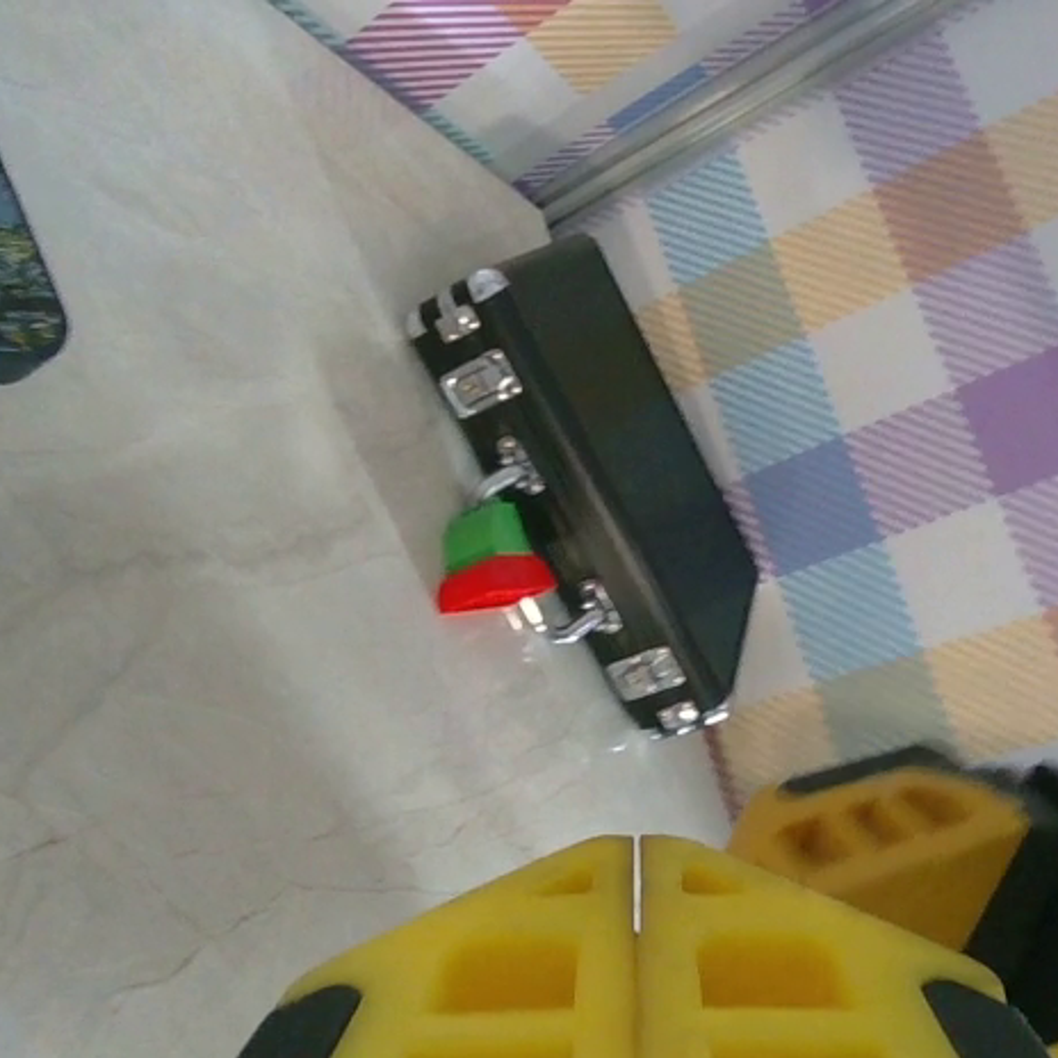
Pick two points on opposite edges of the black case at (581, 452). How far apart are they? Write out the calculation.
Actual size ~ 29.1 cm
Opposite edges: (490, 271), (716, 721)
Size in the image = sqrt((716 - 490)**2 + (721 - 271)**2) = 504 px
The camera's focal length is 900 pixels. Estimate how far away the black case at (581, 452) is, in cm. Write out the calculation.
Distance from the camera = focal length * actual size / size in the image = 900 * 29.1 / 504 = 52.0 cm
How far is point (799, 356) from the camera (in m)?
0.72
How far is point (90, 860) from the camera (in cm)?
25.1
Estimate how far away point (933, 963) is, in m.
0.07
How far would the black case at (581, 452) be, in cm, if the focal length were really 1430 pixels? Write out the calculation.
Distance from the camera = focal length * actual size / size in the image = 1430 * 29.1 / 504 = 82.6 cm
